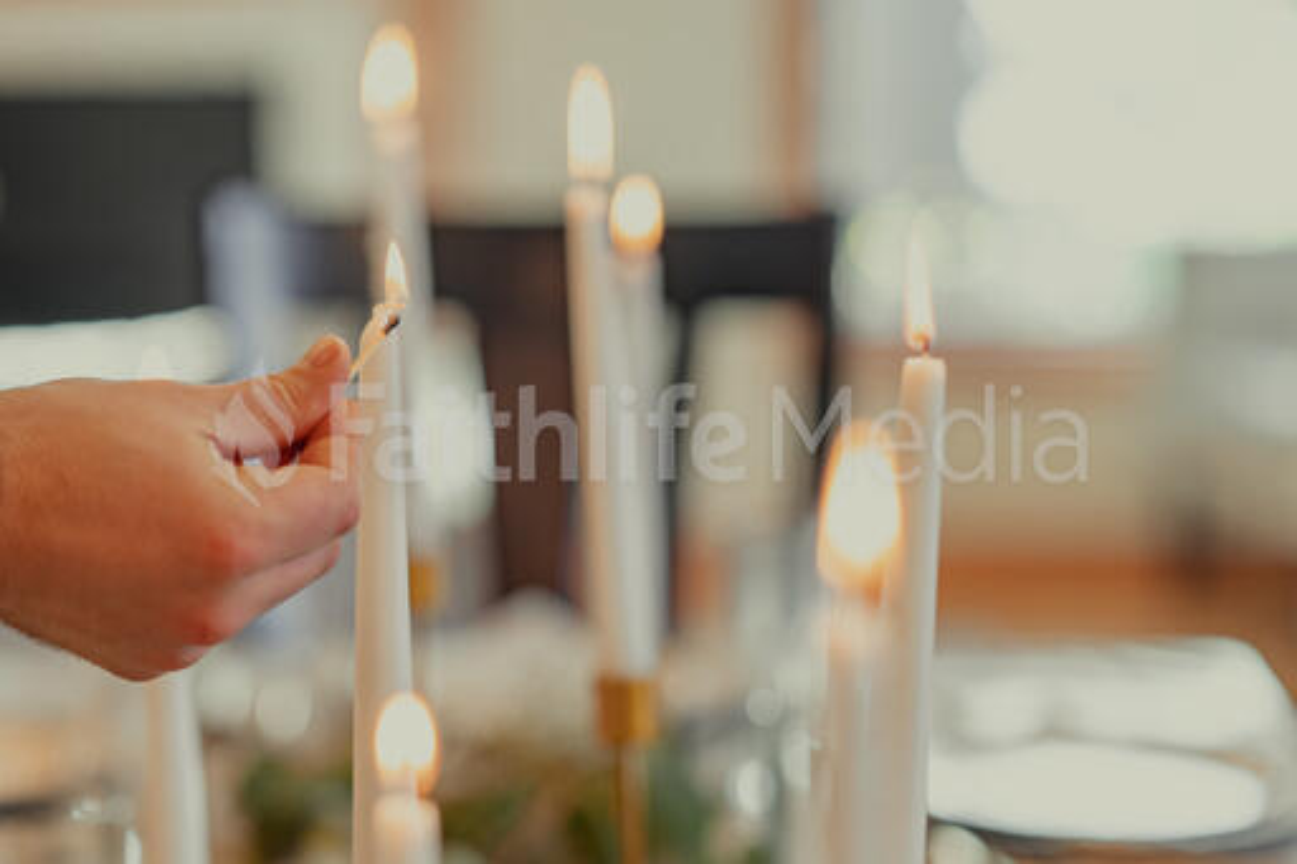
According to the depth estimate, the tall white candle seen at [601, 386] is 1179 mm from the camera.
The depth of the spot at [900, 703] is 839 mm.
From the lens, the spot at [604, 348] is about 1188 mm away.
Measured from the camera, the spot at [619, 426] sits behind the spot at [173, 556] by 327 mm.
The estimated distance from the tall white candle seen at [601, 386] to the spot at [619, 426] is 22 mm.
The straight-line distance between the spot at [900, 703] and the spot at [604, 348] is 385 mm.
